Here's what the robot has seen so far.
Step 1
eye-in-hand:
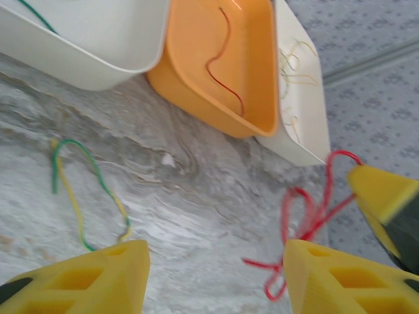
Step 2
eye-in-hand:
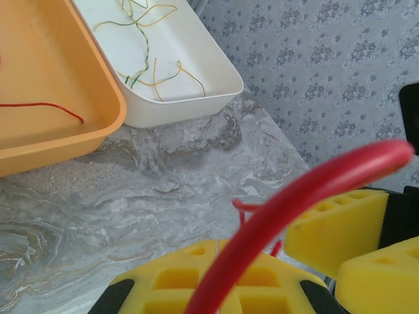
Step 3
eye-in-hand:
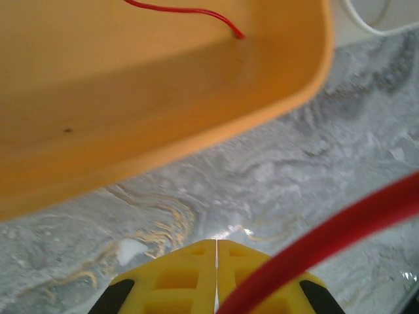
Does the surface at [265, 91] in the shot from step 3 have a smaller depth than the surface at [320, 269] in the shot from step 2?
No.

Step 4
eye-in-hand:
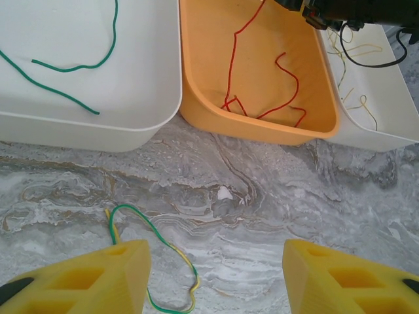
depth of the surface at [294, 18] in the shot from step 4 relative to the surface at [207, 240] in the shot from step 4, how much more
0.182 m.

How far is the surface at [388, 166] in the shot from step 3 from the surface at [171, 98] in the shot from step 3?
0.309 m.

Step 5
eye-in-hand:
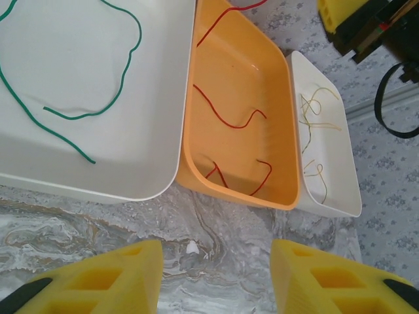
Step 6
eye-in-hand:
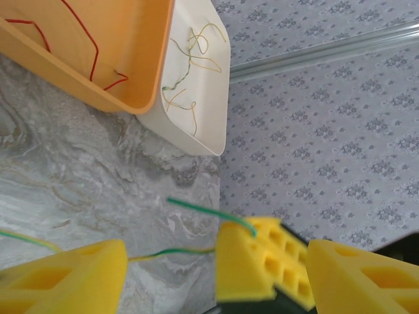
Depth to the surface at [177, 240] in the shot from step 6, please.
0.541 m.

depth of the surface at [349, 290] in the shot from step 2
0.084 m.

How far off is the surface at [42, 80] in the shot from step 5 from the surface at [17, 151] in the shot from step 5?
0.085 m.

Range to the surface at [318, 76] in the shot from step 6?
0.775 m.

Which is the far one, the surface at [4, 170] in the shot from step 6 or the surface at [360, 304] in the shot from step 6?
The surface at [4, 170] in the shot from step 6.

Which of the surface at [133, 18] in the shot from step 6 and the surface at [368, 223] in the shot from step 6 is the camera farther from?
The surface at [368, 223] in the shot from step 6.

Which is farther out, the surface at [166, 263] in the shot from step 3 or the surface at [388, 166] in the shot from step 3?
The surface at [388, 166] in the shot from step 3.

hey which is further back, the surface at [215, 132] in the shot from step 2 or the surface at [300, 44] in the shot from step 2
The surface at [300, 44] in the shot from step 2.

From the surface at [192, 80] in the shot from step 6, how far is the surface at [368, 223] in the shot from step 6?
0.563 m.

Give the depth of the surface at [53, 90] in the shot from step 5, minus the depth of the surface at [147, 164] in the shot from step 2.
-0.085 m.

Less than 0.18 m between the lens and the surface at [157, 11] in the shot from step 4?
No.

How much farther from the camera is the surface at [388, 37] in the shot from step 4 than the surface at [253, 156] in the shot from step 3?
0.511 m.

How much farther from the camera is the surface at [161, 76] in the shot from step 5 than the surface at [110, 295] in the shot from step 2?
0.320 m.

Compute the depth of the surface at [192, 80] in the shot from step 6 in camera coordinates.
0.645 m.

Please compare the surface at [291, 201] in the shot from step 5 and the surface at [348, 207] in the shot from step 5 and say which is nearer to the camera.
The surface at [291, 201] in the shot from step 5.

